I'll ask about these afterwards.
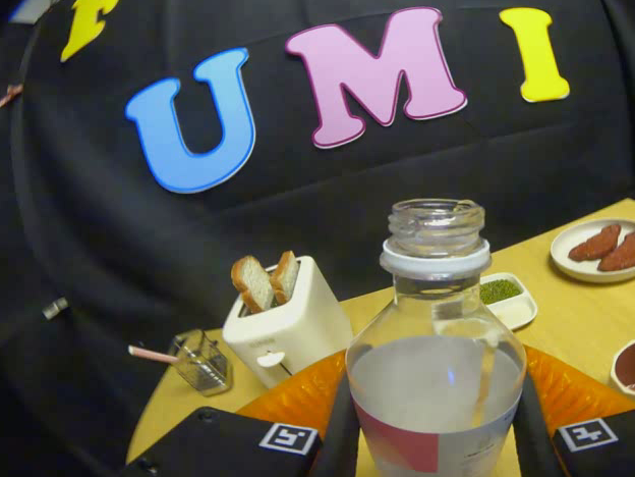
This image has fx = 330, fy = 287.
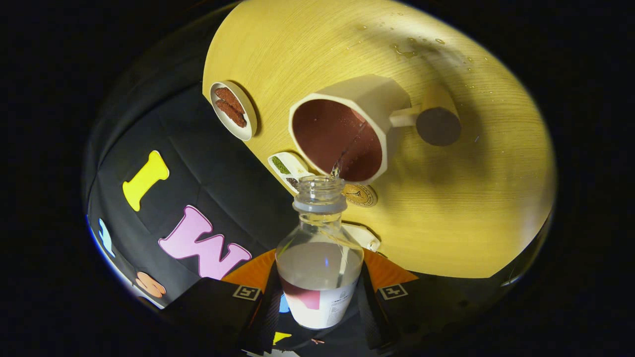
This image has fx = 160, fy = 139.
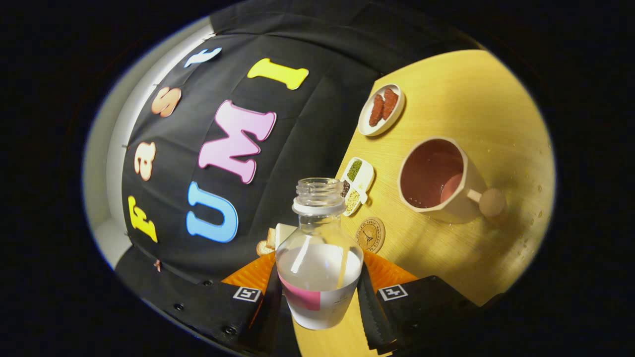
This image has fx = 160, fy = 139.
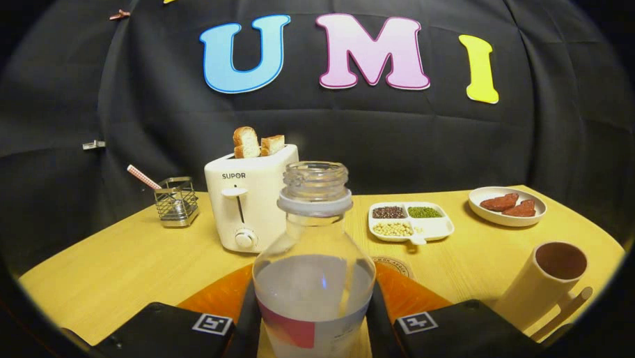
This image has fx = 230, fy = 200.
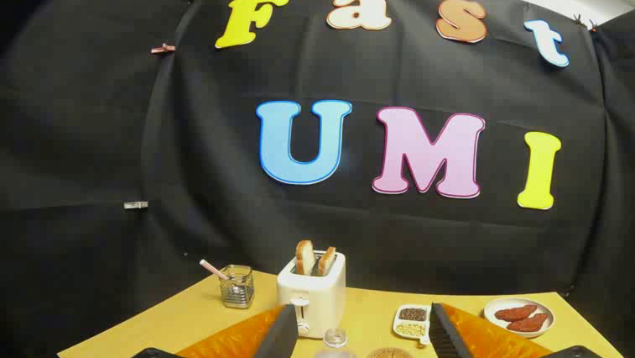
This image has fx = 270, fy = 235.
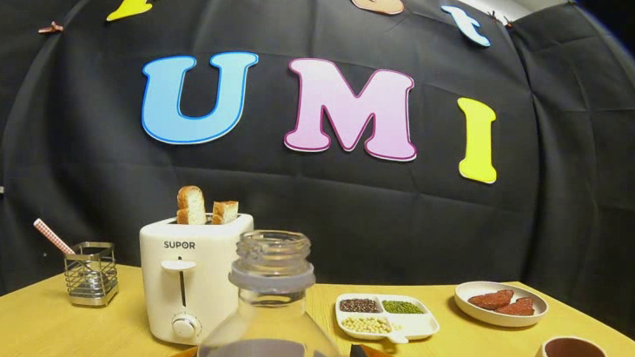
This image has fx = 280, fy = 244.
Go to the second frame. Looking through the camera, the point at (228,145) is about 0.572 metres away.
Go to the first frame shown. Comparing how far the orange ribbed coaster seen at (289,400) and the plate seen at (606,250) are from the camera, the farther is the plate.
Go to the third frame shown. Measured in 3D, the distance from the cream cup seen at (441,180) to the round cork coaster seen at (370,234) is 0.196 metres.
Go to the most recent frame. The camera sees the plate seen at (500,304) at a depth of 0.406 metres.
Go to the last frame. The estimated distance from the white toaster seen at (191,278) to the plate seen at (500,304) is 0.526 metres.
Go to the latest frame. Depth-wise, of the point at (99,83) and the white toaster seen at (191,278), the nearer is the white toaster seen at (191,278).
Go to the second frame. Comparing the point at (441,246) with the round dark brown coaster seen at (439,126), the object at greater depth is the point at (441,246).
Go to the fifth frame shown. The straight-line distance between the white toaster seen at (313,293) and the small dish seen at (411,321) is 0.264 metres.
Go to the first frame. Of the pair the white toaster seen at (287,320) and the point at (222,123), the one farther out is the point at (222,123).
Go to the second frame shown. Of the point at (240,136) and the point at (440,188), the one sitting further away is the point at (240,136).
